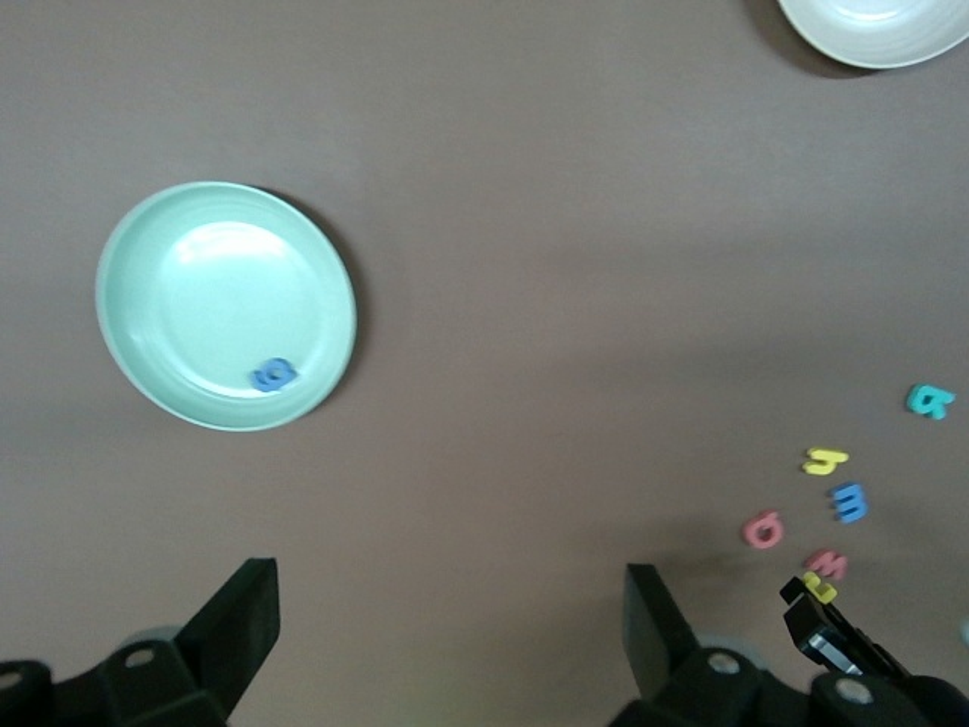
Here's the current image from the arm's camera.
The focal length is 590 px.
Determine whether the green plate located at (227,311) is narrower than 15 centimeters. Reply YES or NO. NO
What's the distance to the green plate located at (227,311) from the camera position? It's about 48.3 centimeters away.
